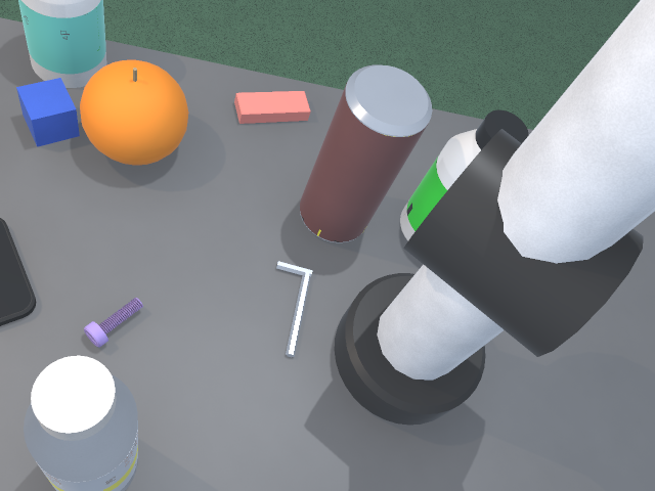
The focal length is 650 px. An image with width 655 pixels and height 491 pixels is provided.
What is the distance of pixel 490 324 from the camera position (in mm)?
323

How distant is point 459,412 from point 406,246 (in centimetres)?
18.0

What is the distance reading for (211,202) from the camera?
0.465 metres

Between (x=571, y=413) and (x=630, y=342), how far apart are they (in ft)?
0.286

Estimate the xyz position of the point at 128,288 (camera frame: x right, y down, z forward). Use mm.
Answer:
(-129, 28, 418)

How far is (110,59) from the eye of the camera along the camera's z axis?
19.82 inches

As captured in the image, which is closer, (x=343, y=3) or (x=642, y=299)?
(x=642, y=299)

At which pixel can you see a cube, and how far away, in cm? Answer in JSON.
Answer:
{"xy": [48, 112], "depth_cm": 43.3}

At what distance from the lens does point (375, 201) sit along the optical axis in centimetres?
42.8

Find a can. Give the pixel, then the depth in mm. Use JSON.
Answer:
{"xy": [363, 150], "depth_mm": 379}

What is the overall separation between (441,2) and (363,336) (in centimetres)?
192.5

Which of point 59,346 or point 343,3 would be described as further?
point 343,3

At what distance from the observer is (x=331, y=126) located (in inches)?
15.71

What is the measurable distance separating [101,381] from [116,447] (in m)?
0.040

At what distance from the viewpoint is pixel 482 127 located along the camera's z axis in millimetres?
400

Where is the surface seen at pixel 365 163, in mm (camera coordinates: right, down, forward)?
(23, -49, 387)

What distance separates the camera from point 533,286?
27.3cm

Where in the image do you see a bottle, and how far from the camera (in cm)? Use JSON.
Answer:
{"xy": [83, 427], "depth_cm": 24.2}

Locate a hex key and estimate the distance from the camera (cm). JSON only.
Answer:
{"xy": [299, 304], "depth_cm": 43.7}

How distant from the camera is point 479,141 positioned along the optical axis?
1.326 ft

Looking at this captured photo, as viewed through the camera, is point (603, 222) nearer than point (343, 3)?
Yes
